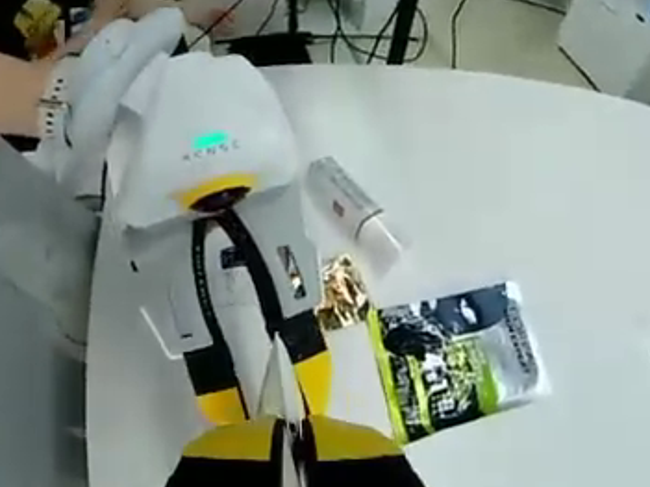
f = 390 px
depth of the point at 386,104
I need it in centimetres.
Around 48.0 cm.

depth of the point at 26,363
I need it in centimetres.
Around 25.8 cm.

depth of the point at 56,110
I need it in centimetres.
Around 18.2 cm.

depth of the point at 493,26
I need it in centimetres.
Around 226.5 cm.

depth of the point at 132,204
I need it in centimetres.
Around 13.0 cm.

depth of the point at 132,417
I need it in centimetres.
Around 25.9 cm.

